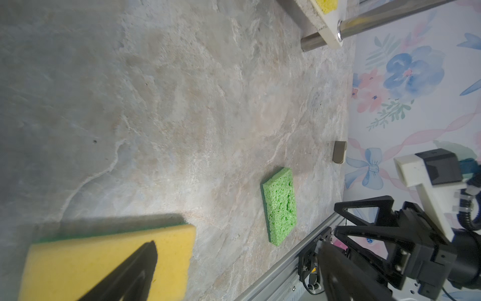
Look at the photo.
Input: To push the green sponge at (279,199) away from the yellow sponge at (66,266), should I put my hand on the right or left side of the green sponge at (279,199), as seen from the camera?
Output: Left
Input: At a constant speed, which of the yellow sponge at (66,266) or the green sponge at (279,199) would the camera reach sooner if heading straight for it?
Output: The yellow sponge
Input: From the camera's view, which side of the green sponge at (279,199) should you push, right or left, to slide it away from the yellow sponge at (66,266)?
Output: Left
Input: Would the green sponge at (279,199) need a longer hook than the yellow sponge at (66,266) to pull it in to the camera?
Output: Yes
